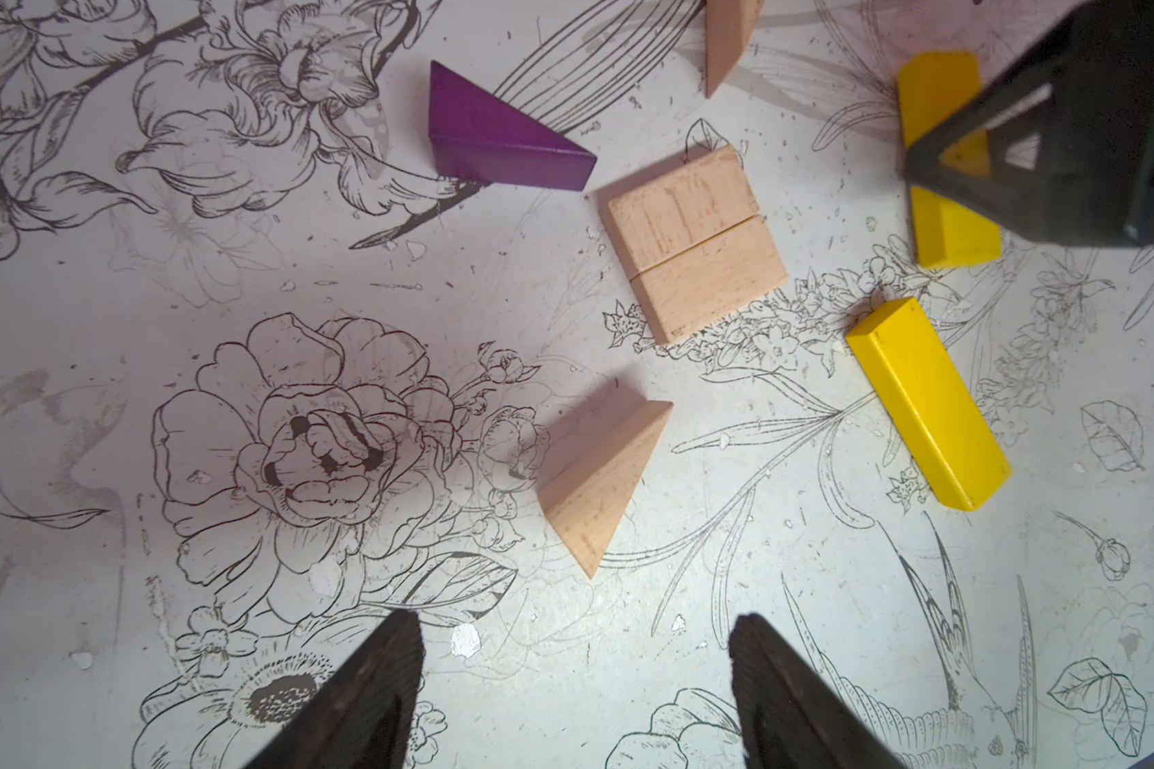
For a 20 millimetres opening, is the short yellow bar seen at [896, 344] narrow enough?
no
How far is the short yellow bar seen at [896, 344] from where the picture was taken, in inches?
7.9 inches
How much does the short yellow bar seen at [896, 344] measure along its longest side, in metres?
0.095 metres
